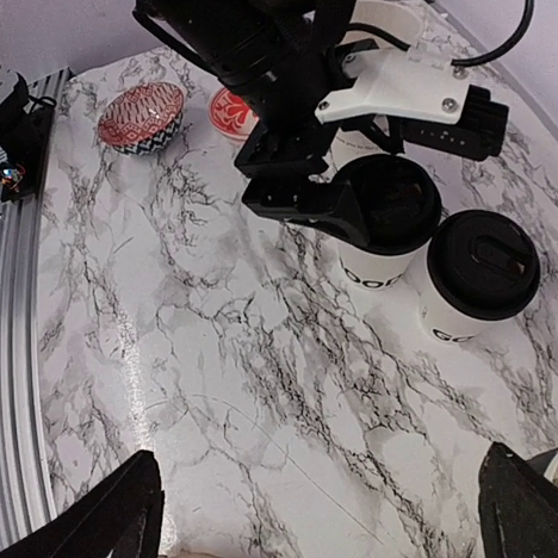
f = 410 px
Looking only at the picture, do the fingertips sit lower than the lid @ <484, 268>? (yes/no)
yes

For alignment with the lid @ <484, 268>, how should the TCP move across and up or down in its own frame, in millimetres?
right by 116 millimetres, then down by 31 millimetres

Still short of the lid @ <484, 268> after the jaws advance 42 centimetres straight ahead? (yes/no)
no

